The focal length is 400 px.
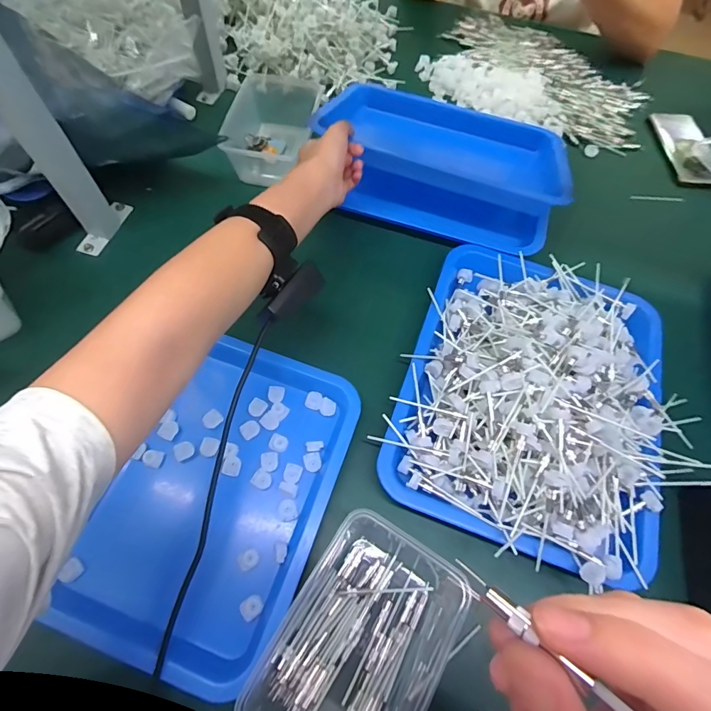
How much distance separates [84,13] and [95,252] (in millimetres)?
346

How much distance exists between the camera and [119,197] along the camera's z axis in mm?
540

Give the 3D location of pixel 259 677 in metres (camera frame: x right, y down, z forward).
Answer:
(-0.074, 0.250, 0.313)

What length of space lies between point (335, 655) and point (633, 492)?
1.004 ft

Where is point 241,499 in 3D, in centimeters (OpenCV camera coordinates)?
(-11.0, 13.9, 38.7)

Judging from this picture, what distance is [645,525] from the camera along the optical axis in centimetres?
37.9

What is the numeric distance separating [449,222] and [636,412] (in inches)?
12.32

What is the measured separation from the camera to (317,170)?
394 mm

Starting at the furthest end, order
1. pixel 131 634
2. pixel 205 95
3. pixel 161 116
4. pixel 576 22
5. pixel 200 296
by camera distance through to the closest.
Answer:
pixel 576 22, pixel 205 95, pixel 161 116, pixel 131 634, pixel 200 296

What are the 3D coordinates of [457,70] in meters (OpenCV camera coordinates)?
(0.180, -0.504, 0.713)

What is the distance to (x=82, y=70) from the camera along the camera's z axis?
45.9 cm

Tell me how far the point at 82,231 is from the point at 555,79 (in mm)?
779

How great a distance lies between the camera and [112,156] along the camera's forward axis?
52.2cm

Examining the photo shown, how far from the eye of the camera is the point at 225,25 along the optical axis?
726 millimetres

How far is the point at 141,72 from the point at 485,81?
54.5 cm

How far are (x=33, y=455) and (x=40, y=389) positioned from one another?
0.130 feet

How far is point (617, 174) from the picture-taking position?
0.634m

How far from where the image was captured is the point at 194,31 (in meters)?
0.576

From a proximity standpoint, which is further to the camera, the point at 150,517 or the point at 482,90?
the point at 482,90

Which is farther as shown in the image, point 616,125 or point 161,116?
point 616,125

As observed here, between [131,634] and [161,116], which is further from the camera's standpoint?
[161,116]

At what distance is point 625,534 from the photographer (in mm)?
370

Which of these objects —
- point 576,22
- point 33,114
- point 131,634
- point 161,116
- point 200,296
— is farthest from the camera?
point 576,22
